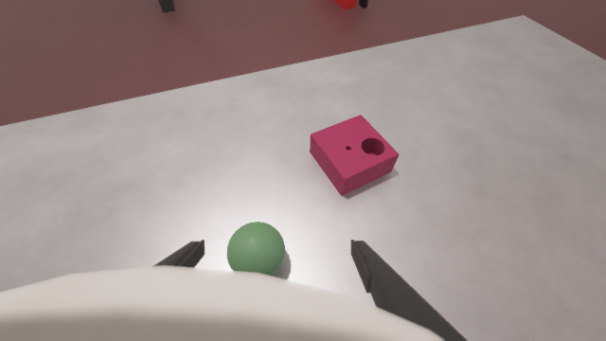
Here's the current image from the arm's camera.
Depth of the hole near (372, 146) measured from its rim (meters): 0.02
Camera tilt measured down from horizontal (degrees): 53
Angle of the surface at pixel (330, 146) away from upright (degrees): 90
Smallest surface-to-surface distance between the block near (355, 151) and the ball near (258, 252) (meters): 0.07
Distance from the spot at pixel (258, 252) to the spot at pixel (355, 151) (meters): 0.13
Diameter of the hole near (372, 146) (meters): 0.02
